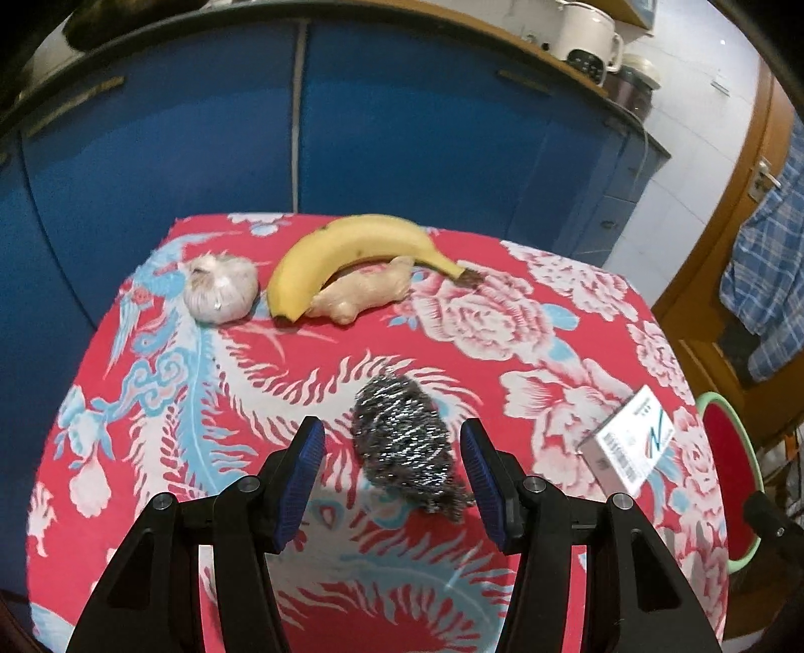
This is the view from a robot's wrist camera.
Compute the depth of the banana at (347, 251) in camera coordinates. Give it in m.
0.220 meters
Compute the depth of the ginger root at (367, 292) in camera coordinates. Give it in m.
0.200 meters
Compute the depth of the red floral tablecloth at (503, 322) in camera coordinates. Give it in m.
0.227 meters
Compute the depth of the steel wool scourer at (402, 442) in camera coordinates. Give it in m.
0.121 meters
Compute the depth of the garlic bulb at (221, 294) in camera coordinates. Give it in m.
0.168 meters
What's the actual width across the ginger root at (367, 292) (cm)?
2.8 centimeters
